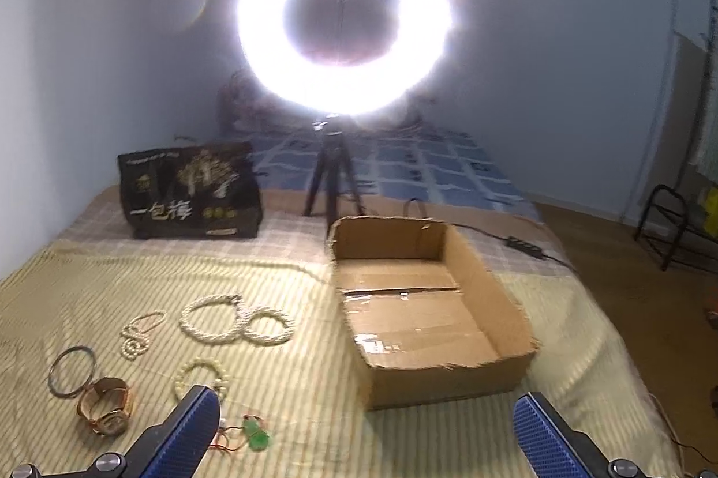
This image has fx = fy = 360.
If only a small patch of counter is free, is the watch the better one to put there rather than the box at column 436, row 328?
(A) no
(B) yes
(B) yes
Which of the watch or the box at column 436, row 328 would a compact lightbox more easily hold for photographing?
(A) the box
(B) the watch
(B) the watch
